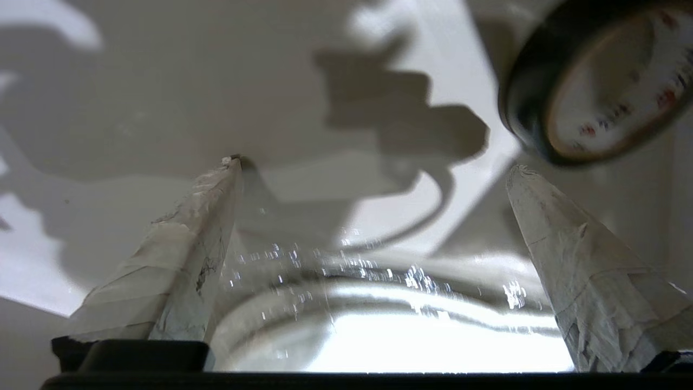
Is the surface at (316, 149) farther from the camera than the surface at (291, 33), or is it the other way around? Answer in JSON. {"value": "surface at (316, 149)"}
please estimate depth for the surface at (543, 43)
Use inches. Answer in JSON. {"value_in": 4.7}
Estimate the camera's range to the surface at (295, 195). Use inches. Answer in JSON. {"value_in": 5.8}
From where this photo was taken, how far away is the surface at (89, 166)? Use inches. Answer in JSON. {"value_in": 5.1}
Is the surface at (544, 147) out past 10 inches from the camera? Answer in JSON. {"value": false}
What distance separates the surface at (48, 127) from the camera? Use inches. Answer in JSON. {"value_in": 4.7}
